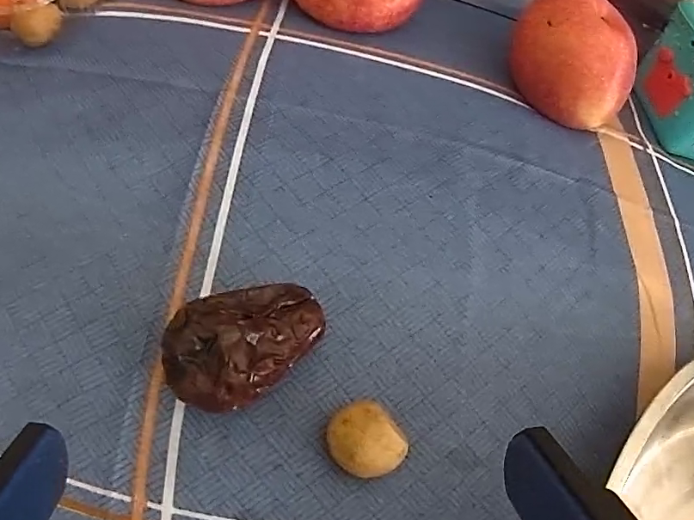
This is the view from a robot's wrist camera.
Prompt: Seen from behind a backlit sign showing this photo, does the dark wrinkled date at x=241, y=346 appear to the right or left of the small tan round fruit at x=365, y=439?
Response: right

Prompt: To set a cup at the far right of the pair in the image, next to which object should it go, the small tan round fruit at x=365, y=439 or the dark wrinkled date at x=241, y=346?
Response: the small tan round fruit

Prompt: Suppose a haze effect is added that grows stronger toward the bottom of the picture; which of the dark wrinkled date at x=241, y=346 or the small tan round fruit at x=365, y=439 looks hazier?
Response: the small tan round fruit

